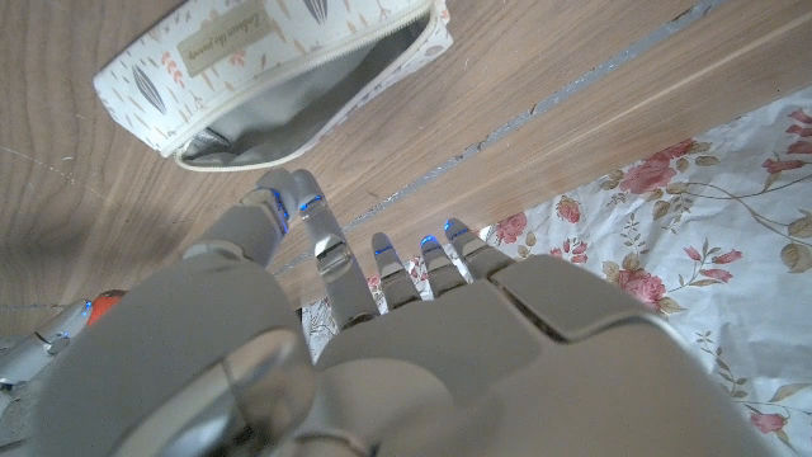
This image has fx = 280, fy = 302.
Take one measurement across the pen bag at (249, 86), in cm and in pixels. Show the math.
Real size ~ 16.5 cm
Opposite edges: (94, 86), (387, 86)
Apparent size = 387 - 94 = 293 px
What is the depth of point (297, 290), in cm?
69.7
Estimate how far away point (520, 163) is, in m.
0.36
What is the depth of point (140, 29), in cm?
15.0
